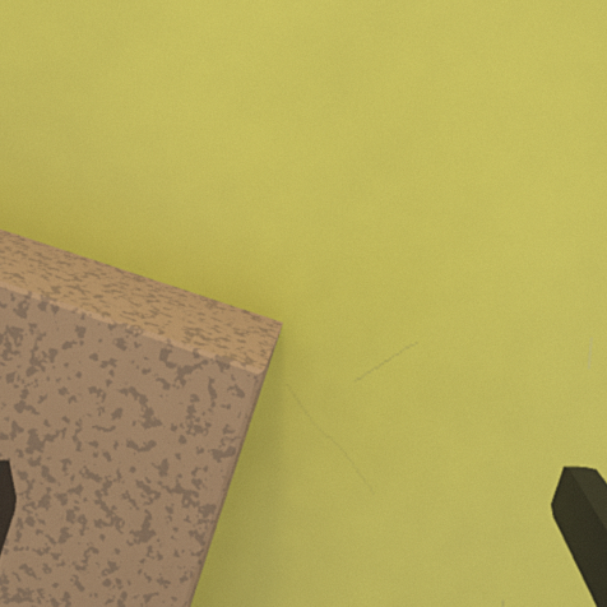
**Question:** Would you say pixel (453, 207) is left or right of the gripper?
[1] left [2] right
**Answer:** 2

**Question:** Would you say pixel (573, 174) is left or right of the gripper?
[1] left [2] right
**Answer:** 2

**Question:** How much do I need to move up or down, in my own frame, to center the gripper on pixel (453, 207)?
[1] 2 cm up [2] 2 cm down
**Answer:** 1

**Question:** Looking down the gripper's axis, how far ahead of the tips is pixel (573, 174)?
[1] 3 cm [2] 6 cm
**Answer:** 2

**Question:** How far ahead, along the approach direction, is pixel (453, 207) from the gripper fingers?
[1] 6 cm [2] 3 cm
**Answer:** 1

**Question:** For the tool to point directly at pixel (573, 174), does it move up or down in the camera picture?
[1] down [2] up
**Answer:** 2

